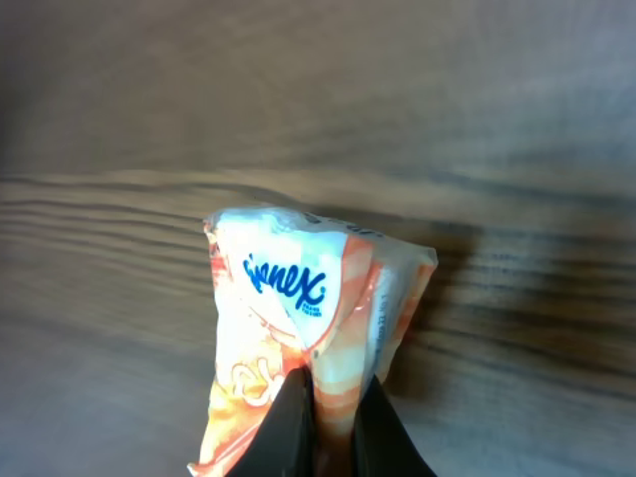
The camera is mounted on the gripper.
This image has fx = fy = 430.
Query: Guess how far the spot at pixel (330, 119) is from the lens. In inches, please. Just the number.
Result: 5.3
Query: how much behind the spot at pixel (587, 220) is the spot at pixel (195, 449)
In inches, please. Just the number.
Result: 2.9
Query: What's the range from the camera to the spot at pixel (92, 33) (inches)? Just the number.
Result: 7.8
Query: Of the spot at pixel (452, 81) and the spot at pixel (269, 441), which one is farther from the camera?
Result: spot at pixel (452, 81)
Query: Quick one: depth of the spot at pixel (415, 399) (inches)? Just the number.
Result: 4.9
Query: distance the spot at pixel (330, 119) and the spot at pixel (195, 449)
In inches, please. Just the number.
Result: 5.4
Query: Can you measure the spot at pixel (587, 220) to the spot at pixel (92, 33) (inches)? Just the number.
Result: 8.4
